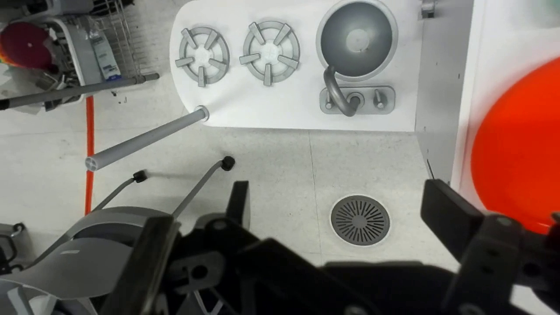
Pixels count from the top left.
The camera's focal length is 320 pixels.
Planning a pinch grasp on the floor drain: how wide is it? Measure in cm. 23.2
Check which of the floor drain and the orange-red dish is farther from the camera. floor drain
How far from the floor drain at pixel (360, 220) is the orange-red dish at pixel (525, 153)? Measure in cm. 105.0
